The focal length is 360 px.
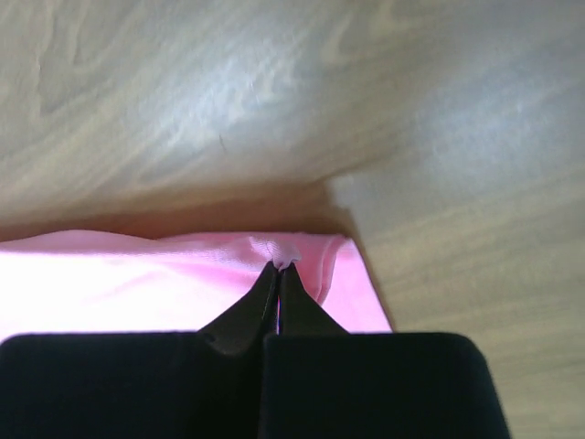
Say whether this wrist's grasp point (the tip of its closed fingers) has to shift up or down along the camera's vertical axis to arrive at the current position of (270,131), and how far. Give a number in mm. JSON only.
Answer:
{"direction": "up", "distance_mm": 63}

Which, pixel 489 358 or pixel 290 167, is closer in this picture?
pixel 290 167

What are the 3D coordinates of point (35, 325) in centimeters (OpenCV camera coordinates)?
(-22.5, 9.0, 30.7)

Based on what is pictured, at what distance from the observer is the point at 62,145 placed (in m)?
0.205

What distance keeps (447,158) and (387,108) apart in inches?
1.39

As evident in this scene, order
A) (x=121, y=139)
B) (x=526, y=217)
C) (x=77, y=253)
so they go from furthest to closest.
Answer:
1. (x=77, y=253)
2. (x=121, y=139)
3. (x=526, y=217)

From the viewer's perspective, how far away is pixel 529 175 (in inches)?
6.09

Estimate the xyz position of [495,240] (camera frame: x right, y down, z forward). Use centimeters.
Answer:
(9.8, 1.0, 17.5)

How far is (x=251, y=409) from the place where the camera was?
60 millimetres

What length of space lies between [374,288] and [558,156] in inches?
4.30

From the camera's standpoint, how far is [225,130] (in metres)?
0.177

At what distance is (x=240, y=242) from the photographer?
198mm

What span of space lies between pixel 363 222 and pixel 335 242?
0.018m

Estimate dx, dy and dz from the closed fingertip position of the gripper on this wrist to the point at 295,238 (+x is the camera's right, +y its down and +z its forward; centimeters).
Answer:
(0.6, -1.1, 4.4)

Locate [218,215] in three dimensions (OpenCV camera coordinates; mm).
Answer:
(-44, -3, 205)

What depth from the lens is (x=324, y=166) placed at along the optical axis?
0.573 feet

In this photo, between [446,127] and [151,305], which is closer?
[446,127]

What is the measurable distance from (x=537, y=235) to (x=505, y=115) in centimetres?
6.2

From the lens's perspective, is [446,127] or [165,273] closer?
[446,127]

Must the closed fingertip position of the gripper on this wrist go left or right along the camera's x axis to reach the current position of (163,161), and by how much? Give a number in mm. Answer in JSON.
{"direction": "left", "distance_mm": 66}

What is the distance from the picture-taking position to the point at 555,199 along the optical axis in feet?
0.517

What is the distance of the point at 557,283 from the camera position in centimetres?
17.9

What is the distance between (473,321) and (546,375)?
0.061m

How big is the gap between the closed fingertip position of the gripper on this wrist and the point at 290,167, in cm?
5.5

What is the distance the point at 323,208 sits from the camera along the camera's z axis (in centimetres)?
18.7

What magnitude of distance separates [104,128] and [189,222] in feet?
0.224

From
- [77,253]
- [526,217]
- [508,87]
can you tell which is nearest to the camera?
[508,87]
